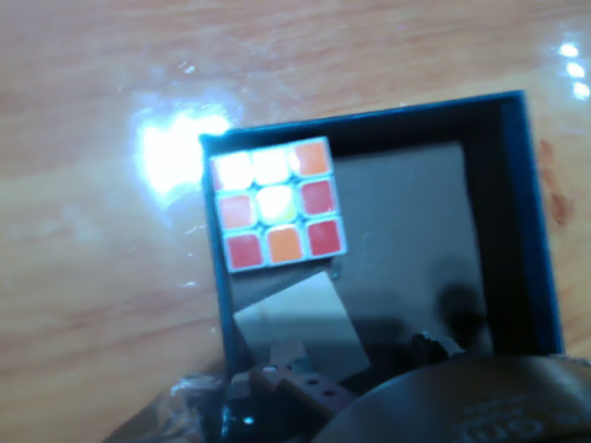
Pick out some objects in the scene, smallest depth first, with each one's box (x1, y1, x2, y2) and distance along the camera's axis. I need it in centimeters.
- rubik's cube: [211, 138, 346, 273], 25.2 cm
- dark blue box: [201, 92, 564, 374], 27.9 cm

